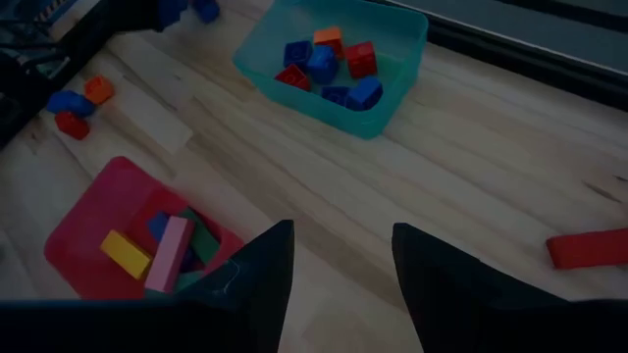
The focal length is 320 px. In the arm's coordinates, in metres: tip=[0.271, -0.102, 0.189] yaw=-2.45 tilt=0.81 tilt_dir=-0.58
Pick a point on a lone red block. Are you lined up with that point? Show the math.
Lone red block: at (589, 247)
Going straight down, the gripper lands at: (396, 282)
Error right in the image: about 0.151 m
Error up in the image: about 0.021 m
Image right, in the arm's axes = (cos(yaw), sin(yaw)) = (cos(-2.45), sin(-2.45)) = (-0.770, -0.638)
Image up, in the arm's axes = (-sin(yaw), cos(yaw)) = (0.638, -0.770)
Move = error right * image right + error up * image up = 0.151 * (-0.770, -0.638) + 0.021 * (0.638, -0.770) = (-0.103, -0.113) m
Goal = tip + move = (0.271, -0.102) + (-0.103, -0.113) = (0.168, -0.215) m
Length of the move = sqrt((-0.103)^2 + (-0.113)^2) = 0.153 m
Lined up (within 0.02 m)? 0.153 >= 0.02, so no
